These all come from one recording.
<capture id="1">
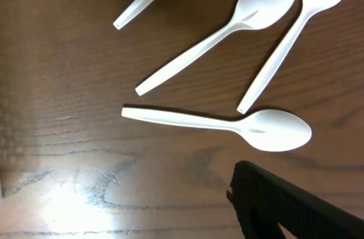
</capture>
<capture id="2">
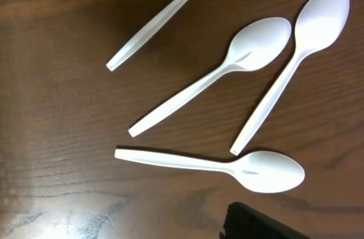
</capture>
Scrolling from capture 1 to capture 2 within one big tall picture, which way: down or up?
Up.
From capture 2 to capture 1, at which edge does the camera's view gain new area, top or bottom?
Bottom.
